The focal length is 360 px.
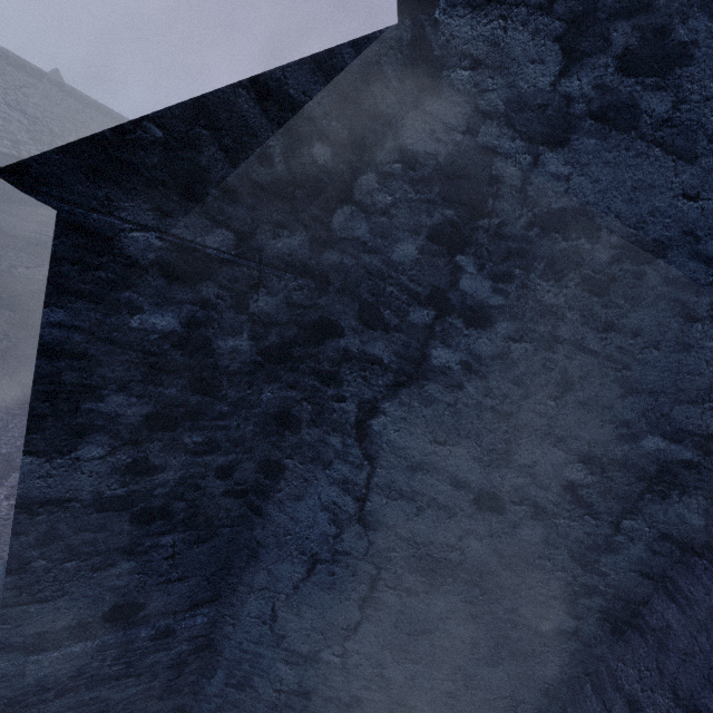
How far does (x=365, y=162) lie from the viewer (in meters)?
1.75

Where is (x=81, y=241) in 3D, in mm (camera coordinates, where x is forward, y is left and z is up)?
(1401, 1079, 453)

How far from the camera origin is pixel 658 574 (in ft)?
6.80

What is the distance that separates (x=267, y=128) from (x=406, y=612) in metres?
2.89

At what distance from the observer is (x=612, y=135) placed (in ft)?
5.45

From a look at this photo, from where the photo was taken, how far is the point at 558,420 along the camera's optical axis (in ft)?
6.49

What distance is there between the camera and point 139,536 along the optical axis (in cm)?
204

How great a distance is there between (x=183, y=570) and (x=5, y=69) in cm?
3813

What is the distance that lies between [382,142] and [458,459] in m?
1.76

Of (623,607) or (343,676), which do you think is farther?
(343,676)

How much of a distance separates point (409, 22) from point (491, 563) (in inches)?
113

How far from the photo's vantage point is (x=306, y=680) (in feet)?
8.59

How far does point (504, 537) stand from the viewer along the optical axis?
217 centimetres

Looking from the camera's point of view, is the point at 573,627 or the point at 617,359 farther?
the point at 573,627

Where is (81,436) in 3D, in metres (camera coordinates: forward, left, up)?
(1.68, 1.30, -0.38)

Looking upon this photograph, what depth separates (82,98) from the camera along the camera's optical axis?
30.9 metres

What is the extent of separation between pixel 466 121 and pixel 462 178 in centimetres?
25

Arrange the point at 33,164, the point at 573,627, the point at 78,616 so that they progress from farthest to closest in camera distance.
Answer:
the point at 573,627, the point at 78,616, the point at 33,164

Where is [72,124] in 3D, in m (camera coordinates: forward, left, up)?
(28.44, 22.62, 18.53)

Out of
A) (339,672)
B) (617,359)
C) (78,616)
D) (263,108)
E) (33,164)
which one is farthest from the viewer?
(339,672)

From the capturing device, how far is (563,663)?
7.48ft

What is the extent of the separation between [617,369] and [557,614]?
1.58 meters

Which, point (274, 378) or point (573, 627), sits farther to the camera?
point (573, 627)
